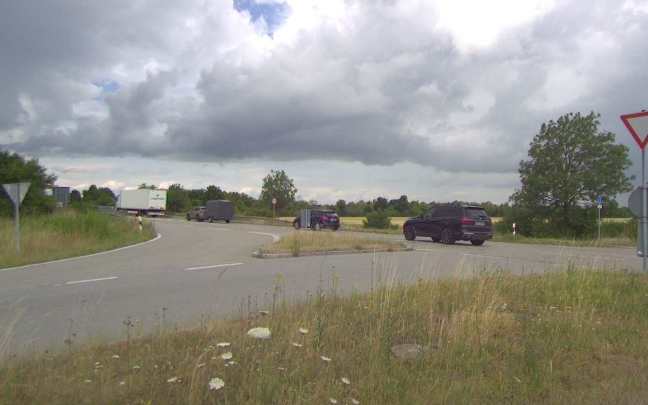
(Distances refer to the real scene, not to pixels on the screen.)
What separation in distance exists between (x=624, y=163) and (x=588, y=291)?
30087 millimetres

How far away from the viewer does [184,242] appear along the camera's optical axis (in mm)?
17203

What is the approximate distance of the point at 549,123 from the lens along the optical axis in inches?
1247

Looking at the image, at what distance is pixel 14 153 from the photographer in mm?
43981

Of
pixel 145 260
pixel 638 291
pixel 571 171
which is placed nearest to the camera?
pixel 638 291

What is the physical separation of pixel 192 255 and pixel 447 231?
39.6ft

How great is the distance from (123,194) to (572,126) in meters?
64.2

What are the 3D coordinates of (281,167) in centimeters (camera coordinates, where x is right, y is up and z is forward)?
(-545, 434, 5801)

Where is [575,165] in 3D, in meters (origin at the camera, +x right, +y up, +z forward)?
(16.91, 2.35, 30.17)

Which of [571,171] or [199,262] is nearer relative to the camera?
[199,262]

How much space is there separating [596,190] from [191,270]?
1078 inches

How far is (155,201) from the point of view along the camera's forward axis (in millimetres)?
64290

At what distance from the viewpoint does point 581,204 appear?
3173 centimetres

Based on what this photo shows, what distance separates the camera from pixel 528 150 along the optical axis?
104ft

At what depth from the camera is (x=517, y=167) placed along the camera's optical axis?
34215mm

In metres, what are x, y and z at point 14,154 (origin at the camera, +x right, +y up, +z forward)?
(-25.13, 3.76, 36.94)

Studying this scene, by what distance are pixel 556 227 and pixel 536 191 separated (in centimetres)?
278

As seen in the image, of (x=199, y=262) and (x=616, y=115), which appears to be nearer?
(x=616, y=115)

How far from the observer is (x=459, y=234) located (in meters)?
20.0

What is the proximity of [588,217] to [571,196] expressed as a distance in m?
2.31

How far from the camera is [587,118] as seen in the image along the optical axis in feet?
105

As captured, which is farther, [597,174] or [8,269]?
[597,174]

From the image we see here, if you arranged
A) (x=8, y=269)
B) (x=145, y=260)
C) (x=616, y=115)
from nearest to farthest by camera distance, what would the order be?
(x=616, y=115)
(x=8, y=269)
(x=145, y=260)
